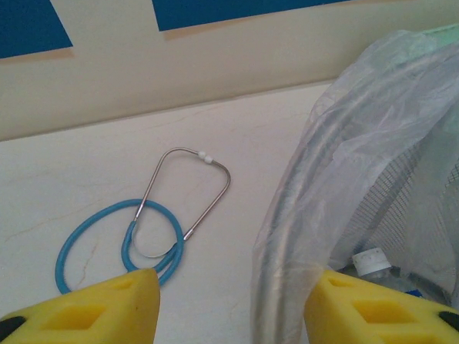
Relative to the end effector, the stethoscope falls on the left.
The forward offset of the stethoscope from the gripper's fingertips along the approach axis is 8.6 inches.
